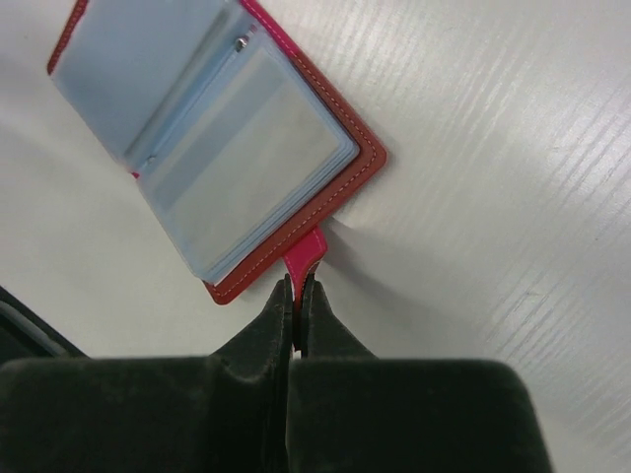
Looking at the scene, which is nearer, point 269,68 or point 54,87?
point 269,68

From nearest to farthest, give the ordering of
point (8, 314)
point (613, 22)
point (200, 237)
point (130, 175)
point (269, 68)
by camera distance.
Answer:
point (613, 22), point (269, 68), point (200, 237), point (130, 175), point (8, 314)

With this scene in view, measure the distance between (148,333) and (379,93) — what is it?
183mm

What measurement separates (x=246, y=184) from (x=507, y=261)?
110 millimetres

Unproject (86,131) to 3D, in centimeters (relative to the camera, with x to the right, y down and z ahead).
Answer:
(-12.4, -5.7, 20.5)

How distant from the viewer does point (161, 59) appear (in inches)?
6.69

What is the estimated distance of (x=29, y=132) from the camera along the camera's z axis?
0.721 feet

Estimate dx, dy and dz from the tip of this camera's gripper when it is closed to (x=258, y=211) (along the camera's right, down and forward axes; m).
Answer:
(-0.019, -0.031, 0.017)

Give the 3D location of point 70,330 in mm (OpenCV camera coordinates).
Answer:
(-161, 60, 249)

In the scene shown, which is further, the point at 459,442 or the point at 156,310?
the point at 156,310

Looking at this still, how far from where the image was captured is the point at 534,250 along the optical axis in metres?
0.145

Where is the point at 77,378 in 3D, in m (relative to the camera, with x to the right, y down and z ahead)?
(-0.021, 0.012, 0.033)

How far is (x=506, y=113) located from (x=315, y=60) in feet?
0.249

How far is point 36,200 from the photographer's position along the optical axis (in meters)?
0.231

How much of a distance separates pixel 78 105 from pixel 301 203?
0.428 ft

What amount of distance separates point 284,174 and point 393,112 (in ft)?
0.164

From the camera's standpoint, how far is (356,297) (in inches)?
6.86

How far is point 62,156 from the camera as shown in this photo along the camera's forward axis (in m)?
0.216

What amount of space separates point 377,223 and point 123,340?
174 millimetres

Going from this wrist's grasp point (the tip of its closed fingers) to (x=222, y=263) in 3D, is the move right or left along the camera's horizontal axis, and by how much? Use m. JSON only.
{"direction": "left", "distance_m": 0.037}

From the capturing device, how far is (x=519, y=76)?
0.440 feet

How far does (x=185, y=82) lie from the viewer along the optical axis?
0.553 feet

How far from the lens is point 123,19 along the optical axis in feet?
0.570

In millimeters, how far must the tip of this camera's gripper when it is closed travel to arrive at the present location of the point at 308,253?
17

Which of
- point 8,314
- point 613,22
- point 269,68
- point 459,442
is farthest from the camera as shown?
point 8,314

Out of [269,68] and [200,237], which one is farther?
[200,237]

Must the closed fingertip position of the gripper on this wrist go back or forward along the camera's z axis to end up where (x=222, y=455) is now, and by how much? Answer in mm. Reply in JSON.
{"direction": "back", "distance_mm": 107}
